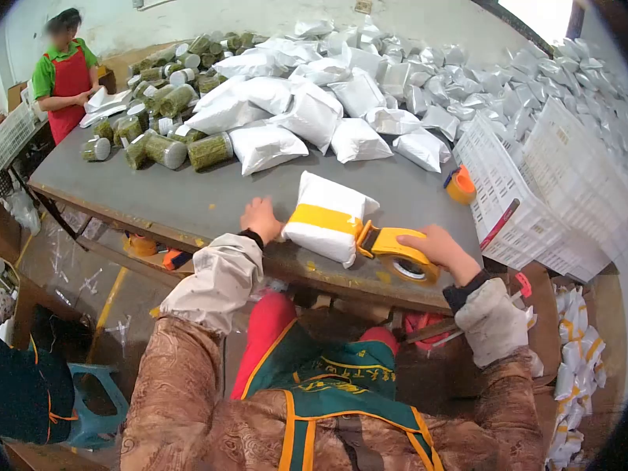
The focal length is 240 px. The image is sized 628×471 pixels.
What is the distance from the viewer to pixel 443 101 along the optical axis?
3.291 feet

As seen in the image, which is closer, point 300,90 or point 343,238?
point 343,238

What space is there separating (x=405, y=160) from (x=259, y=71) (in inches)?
22.65

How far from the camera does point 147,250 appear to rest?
2.736 ft

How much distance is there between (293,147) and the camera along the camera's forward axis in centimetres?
63.4

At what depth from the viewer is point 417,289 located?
1.739 feet

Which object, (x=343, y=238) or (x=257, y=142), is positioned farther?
(x=257, y=142)

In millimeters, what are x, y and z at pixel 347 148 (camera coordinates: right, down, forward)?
(99, -253, 670)

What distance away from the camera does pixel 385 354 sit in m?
0.617

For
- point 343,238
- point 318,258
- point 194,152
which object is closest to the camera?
point 343,238

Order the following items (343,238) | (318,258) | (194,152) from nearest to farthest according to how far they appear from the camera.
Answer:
(343,238)
(318,258)
(194,152)

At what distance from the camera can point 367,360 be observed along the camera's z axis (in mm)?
586

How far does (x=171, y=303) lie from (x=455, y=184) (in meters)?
0.852

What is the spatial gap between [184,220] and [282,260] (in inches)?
11.50

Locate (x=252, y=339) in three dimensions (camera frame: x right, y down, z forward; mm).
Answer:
(-164, 280, 592)

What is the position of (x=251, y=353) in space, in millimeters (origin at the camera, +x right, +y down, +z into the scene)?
(-154, 296, 538)

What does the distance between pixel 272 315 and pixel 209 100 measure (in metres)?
0.694

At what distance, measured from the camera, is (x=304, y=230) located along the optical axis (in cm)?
47.1

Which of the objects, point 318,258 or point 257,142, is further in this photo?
point 257,142

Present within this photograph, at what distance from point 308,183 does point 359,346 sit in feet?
1.554

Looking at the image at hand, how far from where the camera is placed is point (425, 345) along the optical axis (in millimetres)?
1054

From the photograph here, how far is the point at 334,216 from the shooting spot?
0.496 m

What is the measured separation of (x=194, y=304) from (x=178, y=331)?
0.149ft
